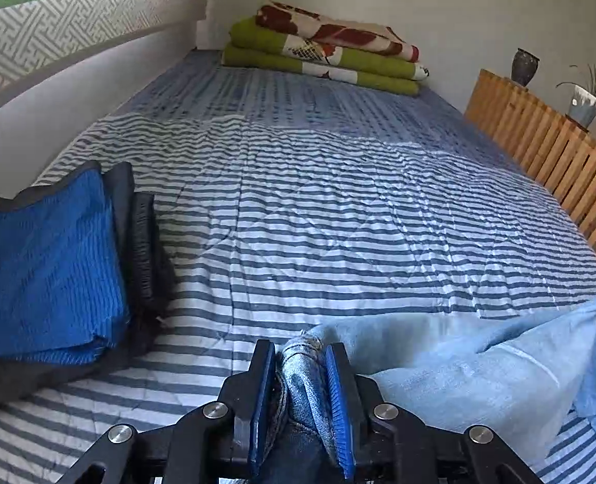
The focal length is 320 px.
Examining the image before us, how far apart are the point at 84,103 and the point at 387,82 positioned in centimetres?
123.8

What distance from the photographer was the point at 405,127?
0.98 metres

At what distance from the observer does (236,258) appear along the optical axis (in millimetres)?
420

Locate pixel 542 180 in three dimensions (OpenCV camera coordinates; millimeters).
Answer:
(923, -252, 935)

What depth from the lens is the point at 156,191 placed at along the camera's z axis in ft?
1.65

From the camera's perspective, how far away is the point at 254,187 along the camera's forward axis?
0.55 metres

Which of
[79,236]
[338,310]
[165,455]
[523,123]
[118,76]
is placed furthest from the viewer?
[523,123]

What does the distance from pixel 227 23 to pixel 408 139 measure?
4.381 feet

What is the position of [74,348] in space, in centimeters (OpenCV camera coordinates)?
(-21.0, 9.6, 23.2)

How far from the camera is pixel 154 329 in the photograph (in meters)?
0.33

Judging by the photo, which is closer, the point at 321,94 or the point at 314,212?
the point at 314,212

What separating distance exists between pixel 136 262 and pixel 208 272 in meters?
0.10

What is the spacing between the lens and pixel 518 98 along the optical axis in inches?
41.04

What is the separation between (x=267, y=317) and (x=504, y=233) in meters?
0.54

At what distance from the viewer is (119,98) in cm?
79.8

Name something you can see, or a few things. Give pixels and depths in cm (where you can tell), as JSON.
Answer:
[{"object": "dark vase", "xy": [524, 66], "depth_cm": 106.1}, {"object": "potted plant", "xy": [590, 98]}, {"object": "bed", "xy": [349, 204], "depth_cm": 55.4}]

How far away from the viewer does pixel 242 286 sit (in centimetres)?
39.0

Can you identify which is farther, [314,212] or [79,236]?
[314,212]
